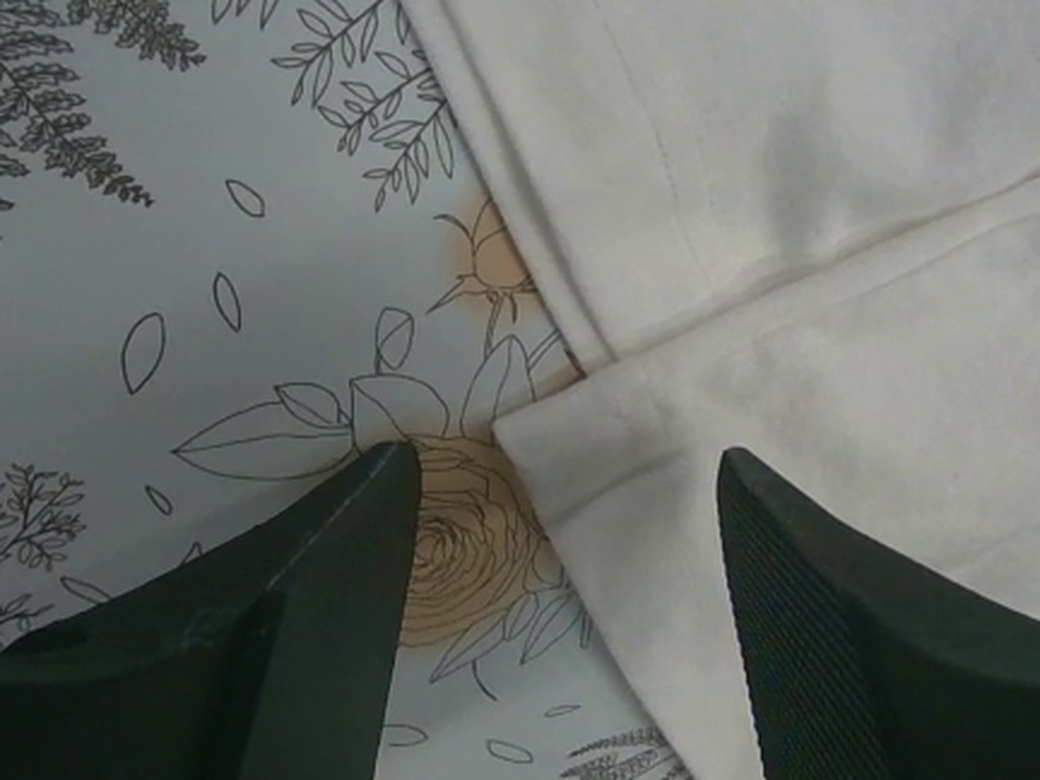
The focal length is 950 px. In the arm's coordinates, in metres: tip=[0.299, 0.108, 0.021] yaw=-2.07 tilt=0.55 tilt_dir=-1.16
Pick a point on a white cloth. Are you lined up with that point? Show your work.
White cloth: at (906, 102)
Going straight down, the gripper lands at: (555, 458)
Offset right in the picture ≈ 0.064 m
Offset up in the picture ≈ 0.051 m
Picture right, in the arm's axes = (cos(yaw), sin(yaw)) = (cos(-2.07), sin(-2.07)) = (-0.479, -0.878)
Picture up, in the arm's axes = (-sin(yaw), cos(yaw)) = (0.878, -0.479)
Move = offset right × picture right + offset up × picture up = 0.064 × (-0.479, -0.878) + 0.051 × (0.878, -0.479) = (0.014, -0.081) m
Goal = tip + move = (0.299, 0.108) + (0.014, -0.081) = (0.313, 0.027) m
Length of the move = √(0.014² + (-0.081)²) = 0.082 m
Lined up (within 0.02 m)? 0.082 ≥ 0.02, so no
